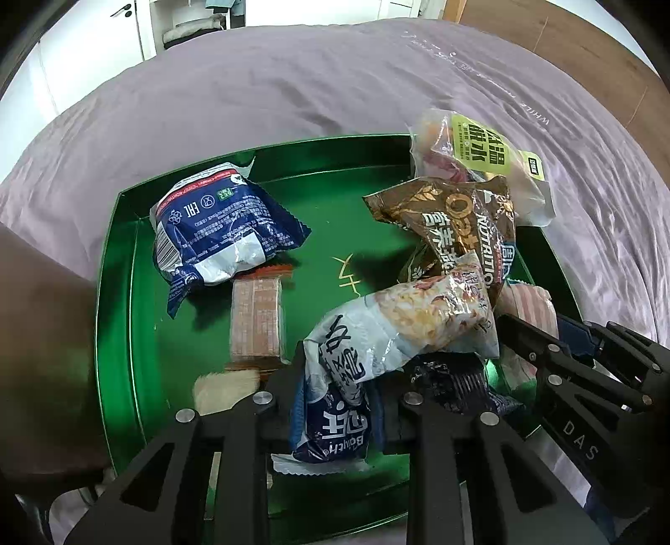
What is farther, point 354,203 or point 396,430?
point 354,203

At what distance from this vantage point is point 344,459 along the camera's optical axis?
0.08 metres

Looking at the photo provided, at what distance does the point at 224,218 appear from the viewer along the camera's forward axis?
0.396ft

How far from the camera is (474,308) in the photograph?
0.267 ft

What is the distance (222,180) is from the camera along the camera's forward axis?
0.12m

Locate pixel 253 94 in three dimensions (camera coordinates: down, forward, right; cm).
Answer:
(-20.1, 21.2, -8.8)

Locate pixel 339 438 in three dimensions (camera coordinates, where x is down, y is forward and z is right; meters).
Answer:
(0.053, 0.077, 0.001)

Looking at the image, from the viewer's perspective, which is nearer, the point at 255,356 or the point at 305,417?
the point at 305,417

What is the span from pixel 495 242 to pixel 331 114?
0.586 ft

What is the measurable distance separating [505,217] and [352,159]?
0.382 ft

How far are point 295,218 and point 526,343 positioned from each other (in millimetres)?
144

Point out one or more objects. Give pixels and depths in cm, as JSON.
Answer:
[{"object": "white-and-blue crinkly snack bag", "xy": [377, 347], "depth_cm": 7.6}]

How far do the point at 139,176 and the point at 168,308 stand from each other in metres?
0.14

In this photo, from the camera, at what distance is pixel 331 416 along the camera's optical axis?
3.09 inches

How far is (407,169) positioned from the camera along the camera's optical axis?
0.630 ft

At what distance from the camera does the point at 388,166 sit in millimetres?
190

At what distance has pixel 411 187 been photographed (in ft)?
0.41

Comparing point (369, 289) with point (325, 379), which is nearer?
point (325, 379)
